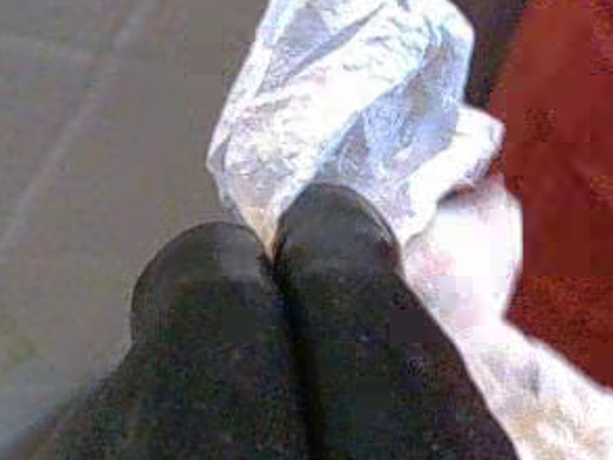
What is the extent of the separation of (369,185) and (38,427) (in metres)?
0.393

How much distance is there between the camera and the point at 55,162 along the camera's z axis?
0.306m

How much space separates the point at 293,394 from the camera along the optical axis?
0.203 feet

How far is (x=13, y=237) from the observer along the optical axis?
1.068 ft

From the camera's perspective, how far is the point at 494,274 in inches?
5.16

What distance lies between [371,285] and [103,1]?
21.7 cm

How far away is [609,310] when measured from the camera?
1.164ft

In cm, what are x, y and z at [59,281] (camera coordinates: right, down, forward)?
(-10.9, 2.3, 36.2)

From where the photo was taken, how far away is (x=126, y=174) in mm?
331

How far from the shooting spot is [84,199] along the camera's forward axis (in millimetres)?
330

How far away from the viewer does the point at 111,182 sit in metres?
0.331

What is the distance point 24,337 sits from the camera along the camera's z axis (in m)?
0.382

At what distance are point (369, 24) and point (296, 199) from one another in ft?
0.095

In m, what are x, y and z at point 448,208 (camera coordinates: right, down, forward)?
(0.021, -0.003, 0.127)

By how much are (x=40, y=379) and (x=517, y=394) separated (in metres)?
0.343

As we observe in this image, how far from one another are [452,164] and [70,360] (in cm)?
33.3

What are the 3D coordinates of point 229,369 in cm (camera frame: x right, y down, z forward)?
(-0.6, 1.0, 6.0)
